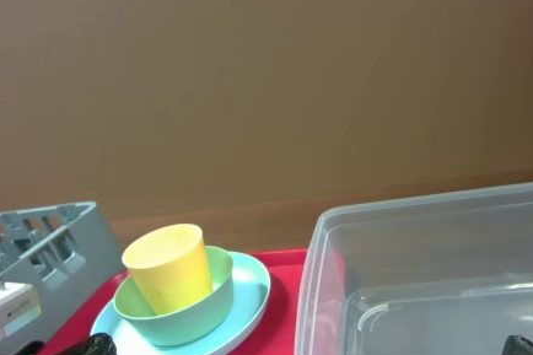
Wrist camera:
What does the yellow cup measure across? Reply in plain English.
To grasp the yellow cup, the gripper must open about 6.4 cm.

How far into the scene is the yellow cup, counting from the camera? Reply in plain English.
The z-distance from the camera to the yellow cup is 35.0 cm.

